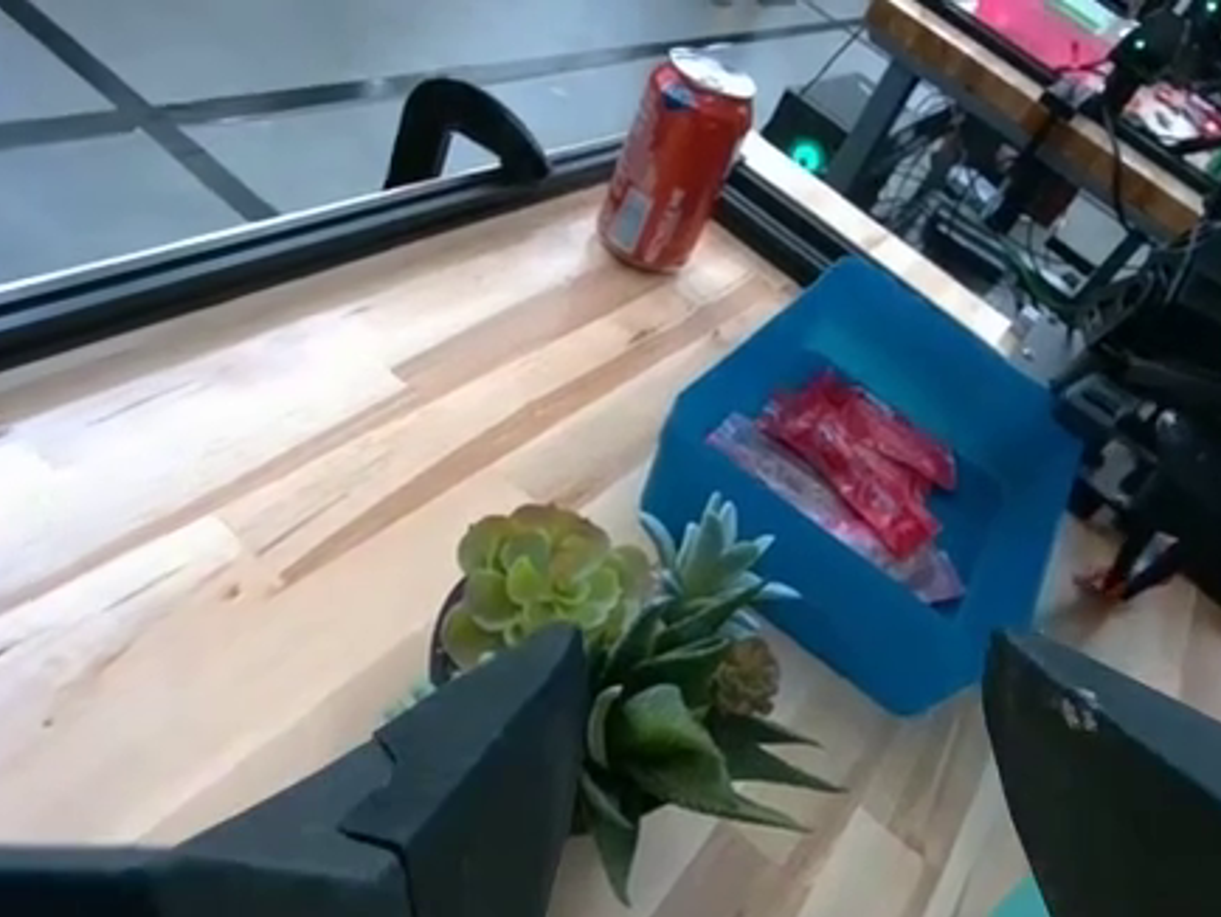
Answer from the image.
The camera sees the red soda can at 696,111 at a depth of 51.7 cm.
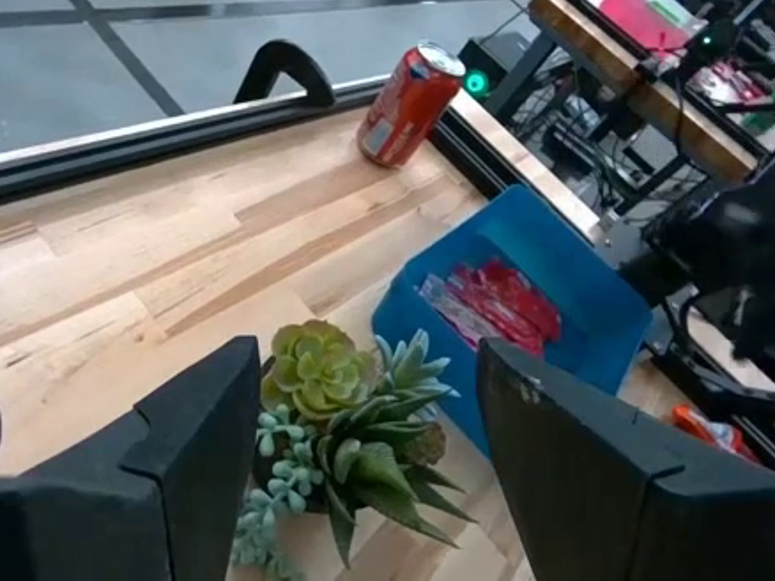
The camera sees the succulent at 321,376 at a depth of 31.9 cm.
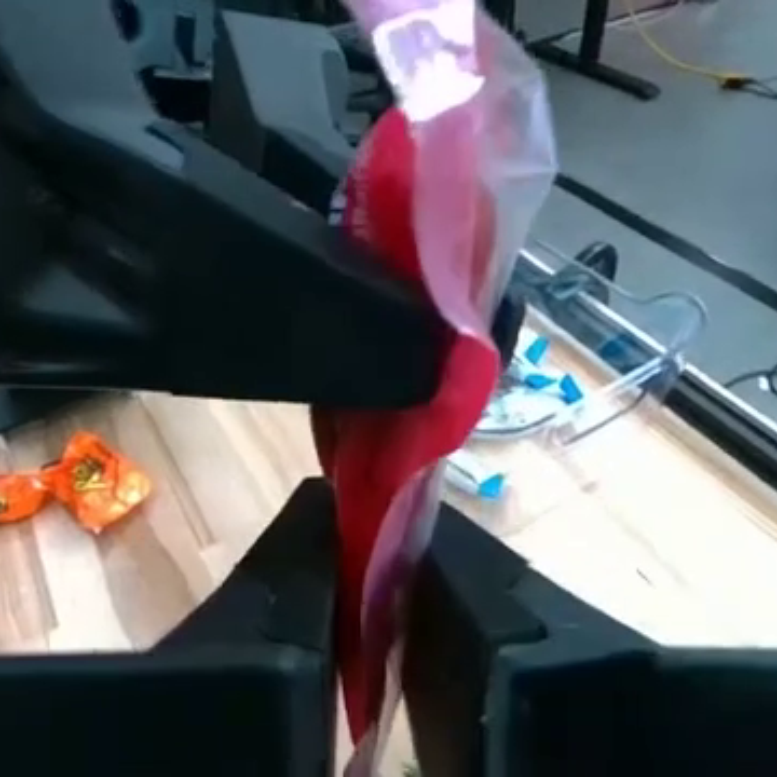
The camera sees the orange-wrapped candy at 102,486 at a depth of 43.9 cm.
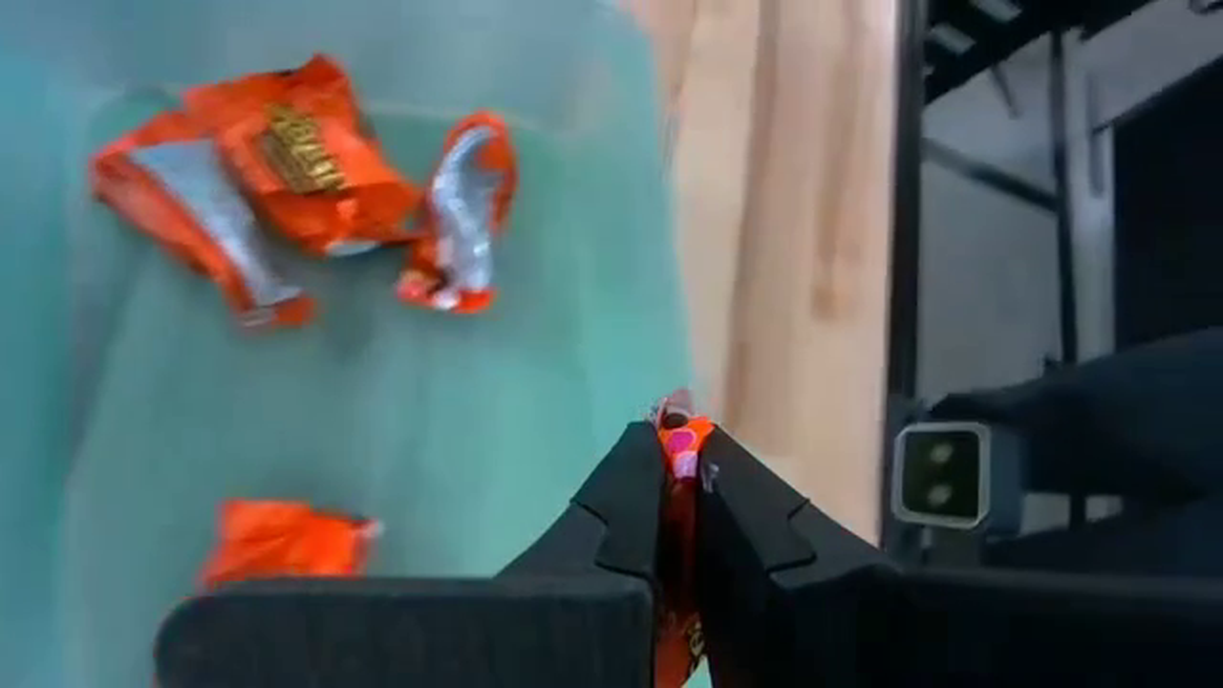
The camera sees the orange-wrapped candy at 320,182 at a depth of 19.7 cm.
